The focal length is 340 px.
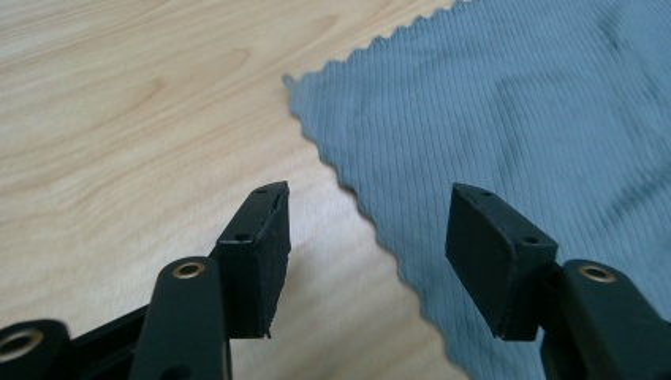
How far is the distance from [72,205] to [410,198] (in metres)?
0.12

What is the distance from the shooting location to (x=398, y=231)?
0.12 m

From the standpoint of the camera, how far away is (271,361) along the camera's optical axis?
100 millimetres

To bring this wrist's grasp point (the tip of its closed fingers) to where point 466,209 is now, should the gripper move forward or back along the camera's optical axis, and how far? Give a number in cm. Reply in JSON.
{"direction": "back", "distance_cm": 2.7}

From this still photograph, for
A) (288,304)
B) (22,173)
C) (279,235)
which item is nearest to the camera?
(279,235)

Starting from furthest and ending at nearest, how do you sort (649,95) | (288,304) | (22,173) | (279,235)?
(649,95) > (22,173) > (288,304) > (279,235)

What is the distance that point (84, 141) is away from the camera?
0.14 metres

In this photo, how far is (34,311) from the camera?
10.7 centimetres

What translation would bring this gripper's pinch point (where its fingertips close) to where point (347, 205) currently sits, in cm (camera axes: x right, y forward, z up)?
(-0.5, 1.2, 0.2)

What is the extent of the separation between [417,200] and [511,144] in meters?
0.05

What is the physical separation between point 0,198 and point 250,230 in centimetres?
11.8

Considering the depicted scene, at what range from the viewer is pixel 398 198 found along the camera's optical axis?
0.416 ft

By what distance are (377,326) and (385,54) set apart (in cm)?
12.3

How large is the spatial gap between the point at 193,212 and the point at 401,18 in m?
0.14

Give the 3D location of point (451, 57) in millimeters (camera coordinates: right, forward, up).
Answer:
(55, 164, 63)

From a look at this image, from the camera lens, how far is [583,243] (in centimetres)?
11.8

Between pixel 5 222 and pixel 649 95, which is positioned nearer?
pixel 5 222

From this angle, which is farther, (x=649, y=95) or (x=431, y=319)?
(x=649, y=95)

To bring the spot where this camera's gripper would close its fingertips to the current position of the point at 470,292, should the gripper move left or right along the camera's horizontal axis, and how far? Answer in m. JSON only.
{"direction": "right", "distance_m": 0.024}

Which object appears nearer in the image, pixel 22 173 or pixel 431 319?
pixel 431 319

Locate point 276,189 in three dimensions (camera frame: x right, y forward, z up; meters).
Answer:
(-0.016, 0.093, 0.000)

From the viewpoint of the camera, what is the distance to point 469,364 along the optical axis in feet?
0.33

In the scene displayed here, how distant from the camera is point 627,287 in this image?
0.197ft

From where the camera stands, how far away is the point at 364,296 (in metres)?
0.11

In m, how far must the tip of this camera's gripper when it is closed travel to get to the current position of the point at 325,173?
0.03

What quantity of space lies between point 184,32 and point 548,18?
0.19m

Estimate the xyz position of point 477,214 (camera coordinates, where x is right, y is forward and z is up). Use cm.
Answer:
(3.4, 8.2, -0.6)
